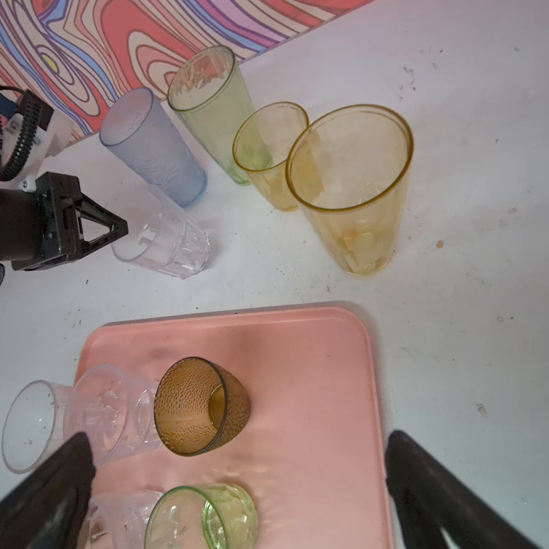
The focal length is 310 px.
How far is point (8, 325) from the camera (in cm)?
56.4
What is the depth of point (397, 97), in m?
0.37
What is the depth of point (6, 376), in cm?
51.6
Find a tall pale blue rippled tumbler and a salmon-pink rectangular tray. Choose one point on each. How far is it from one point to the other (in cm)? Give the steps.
Tall pale blue rippled tumbler: at (139, 134), depth ≈ 34.5 cm
Salmon-pink rectangular tray: at (304, 456), depth ≈ 27.9 cm
Gap across the image ≈ 34.6 cm
Depth gap = 34.5 - 27.9 = 6.6 cm
Straight-line distance = √(gap across the image² + depth gap²) = √(34.6² + 6.6²) = 35.2 cm
